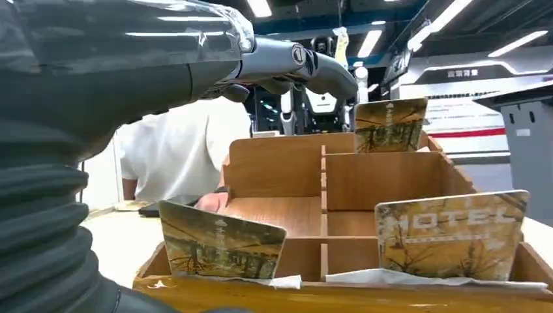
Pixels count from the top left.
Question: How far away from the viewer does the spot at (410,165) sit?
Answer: It's about 0.239 meters away.

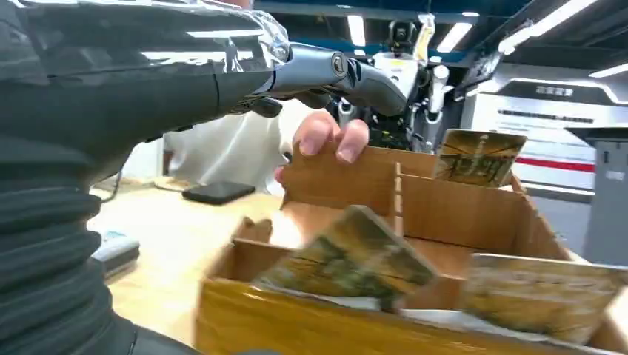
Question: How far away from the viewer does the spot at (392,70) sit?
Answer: It's about 1.959 meters away.

